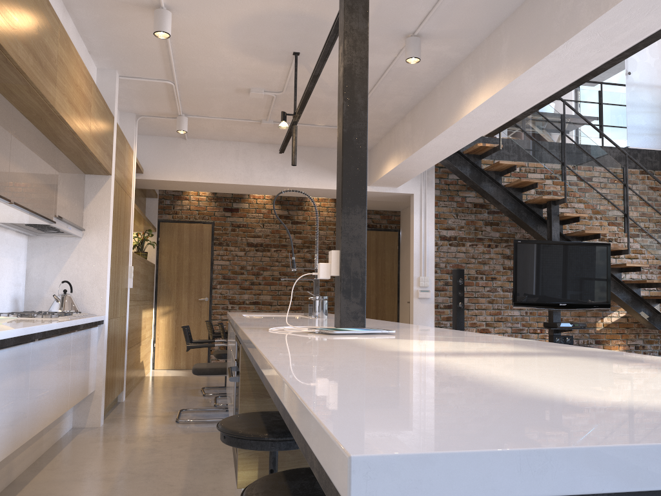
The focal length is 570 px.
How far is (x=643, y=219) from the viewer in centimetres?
666

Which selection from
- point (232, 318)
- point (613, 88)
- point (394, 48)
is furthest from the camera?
point (613, 88)

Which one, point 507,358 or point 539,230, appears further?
point 539,230

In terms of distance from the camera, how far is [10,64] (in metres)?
2.43

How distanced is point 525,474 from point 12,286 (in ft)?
14.7

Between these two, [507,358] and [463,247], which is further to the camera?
[463,247]

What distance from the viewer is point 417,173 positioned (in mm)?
6296

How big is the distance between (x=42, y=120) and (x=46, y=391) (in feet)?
4.94

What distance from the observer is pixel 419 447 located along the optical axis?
1.37ft

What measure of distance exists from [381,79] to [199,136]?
266 cm

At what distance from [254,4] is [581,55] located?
1993 millimetres

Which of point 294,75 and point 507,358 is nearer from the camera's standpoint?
point 507,358

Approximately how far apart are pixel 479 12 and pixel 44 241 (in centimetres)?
361

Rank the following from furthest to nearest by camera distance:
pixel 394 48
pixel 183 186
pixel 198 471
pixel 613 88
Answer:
pixel 613 88
pixel 183 186
pixel 394 48
pixel 198 471

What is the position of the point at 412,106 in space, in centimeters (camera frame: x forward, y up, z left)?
(546, 143, -79)

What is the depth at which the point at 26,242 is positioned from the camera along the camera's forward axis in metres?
4.43

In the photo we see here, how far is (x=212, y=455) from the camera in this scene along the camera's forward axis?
12.2 feet

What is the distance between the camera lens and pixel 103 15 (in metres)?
3.79

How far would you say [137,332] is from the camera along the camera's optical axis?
6.48 m

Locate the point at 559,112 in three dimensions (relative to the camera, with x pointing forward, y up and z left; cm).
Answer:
(775, 196, -311)

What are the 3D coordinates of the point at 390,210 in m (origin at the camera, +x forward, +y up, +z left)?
(8.87, 0.72, -0.93)

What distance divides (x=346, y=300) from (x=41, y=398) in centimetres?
197

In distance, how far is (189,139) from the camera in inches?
262
